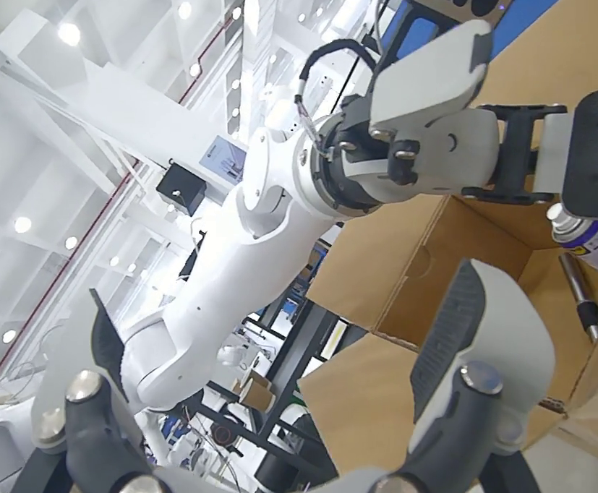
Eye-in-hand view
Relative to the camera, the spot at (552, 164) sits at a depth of 16.7 centimetres.
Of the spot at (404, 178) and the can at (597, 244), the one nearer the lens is the spot at (404, 178).
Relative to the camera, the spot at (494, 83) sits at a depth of 38.7 centimetres.
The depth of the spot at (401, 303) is 47.3 centimetres.
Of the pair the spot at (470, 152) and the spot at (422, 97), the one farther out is the spot at (470, 152).
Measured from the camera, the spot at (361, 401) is 29.3 centimetres away.
